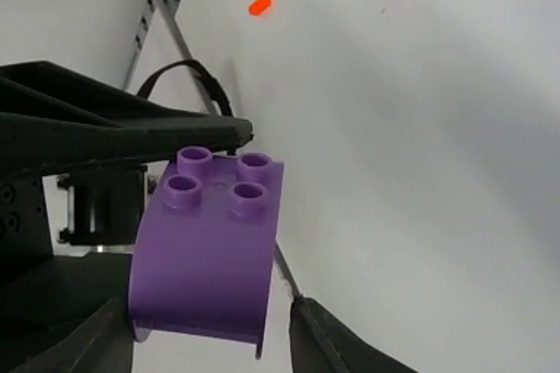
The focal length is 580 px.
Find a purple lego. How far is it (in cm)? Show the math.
Location: (206, 238)
Edge pixels: (138, 239), (272, 256)
Size in the image = √((272 − 138)² + (256 − 239)²) = 135 px
Actual size ≈ 3.1 cm
Distance from the camera = focal length × actual size ÷ size in the image = 580 × 3.1 ÷ 135 = 13.3 cm
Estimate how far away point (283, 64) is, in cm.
50.2
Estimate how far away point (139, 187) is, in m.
0.51
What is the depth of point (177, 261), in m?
0.13
